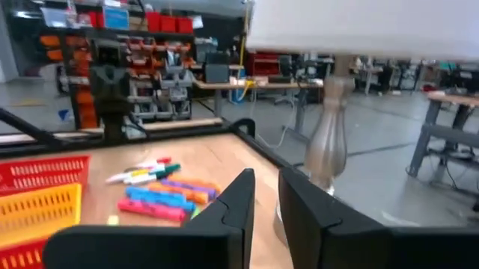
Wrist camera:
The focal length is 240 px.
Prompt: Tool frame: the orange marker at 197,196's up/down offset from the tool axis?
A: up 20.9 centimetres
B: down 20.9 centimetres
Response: B

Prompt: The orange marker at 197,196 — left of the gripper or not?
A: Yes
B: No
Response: A

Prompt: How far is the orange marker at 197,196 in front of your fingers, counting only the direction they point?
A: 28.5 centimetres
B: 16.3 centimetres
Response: A

